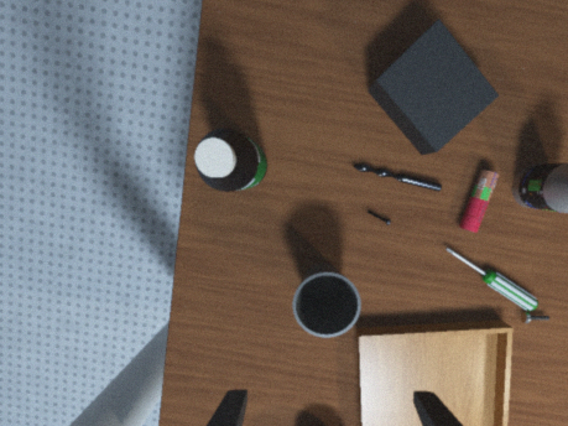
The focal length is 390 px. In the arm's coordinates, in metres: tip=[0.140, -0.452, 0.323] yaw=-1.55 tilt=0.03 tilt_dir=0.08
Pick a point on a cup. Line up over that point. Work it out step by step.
Cup: pixel (326, 302)
Where the gripper would land: (312, 242)
Gap right in the image ≈ 0.017 m
Gap up in the image ≈ -0.073 m
Image right, in the arm's axes = (cos(yaw), sin(yaw)) = (cos(-1.55), sin(-1.55)) = (0.021, -1.000)
Image up, in the arm's axes = (-sin(yaw), cos(yaw)) = (1.000, 0.021)
Move = gap right × image right + gap up × image up = 0.017 × (0.021, -1.000) + (-0.073) × (1.000, 0.021) = (-0.073, -0.019) m
New position = tip + move = (0.140, -0.452) + (-0.073, -0.019) = (0.067, -0.471) m
Distance to move = √((-0.073)² + (-0.019)²) = 0.075 m
Already lined up (within 0.02 m)? 0.075 ≥ 0.02, so no
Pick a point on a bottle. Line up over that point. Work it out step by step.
Bottle: pixel (223, 160)
Where the gripper would land: (312, 242)
Gap right in the image ≈ -0.075 m
Gap up in the image ≈ 0.092 m
Image right, in the arm's axes = (cos(yaw), sin(yaw)) = (cos(-1.55), sin(-1.55)) = (0.021, -1.000)
Image up, in the arm's axes = (-sin(yaw), cos(yaw)) = (1.000, 0.021)
Move = gap right × image right + gap up × image up = -0.075 × (0.021, -1.000) + 0.092 × (1.000, 0.021) = (0.090, 0.077) m
New position = tip + move = (0.140, -0.452) + (0.090, 0.077) = (0.230, -0.375) m
Distance to move = √(0.090² + 0.077²) = 0.118 m
Already lined up (within 0.02 m)? 0.118 ≥ 0.02, so no
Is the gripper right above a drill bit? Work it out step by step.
Drill bit: pixel (400, 177)
Where the gripper would land: (312, 242)
Gap right in the image ≈ 0.101 m
Gap up in the image ≈ 0.079 m
Image right, in the arm's axes = (cos(yaw), sin(yaw)) = (cos(-1.55), sin(-1.55)) = (0.021, -1.000)
Image up, in the arm's axes = (-sin(yaw), cos(yaw)) = (1.000, 0.021)
Move = gap right × image right + gap up × image up = 0.101 × (0.021, -1.000) + 0.079 × (1.000, 0.021) = (0.081, -0.099) m
New position = tip + move = (0.140, -0.452) + (0.081, -0.099) = (0.221, -0.551) m
Distance to move = √(0.081² + (-0.099)²) = 0.128 m
Lined up (within 0.02 m)? 0.128 ≥ 0.02, so no
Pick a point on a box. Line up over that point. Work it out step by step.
Box: pixel (432, 91)
Where the gripper would land: (312, 242)
Gap right in the image ≈ 0.116 m
Gap up in the image ≈ 0.164 m
Image right, in the arm's axes = (cos(yaw), sin(yaw)) = (cos(-1.55), sin(-1.55)) = (0.021, -1.000)
Image up, in the arm's axes = (-sin(yaw), cos(yaw)) = (1.000, 0.021)
Move = gap right × image right + gap up × image up = 0.116 × (0.021, -1.000) + 0.164 × (1.000, 0.021) = (0.166, -0.113) m
New position = tip + move = (0.140, -0.452) + (0.166, -0.113) = (0.306, -0.565) m
Distance to move = √(0.166² + (-0.113)²) = 0.201 m
Already lined up (within 0.02 m)? 0.201 ≥ 0.02, so no
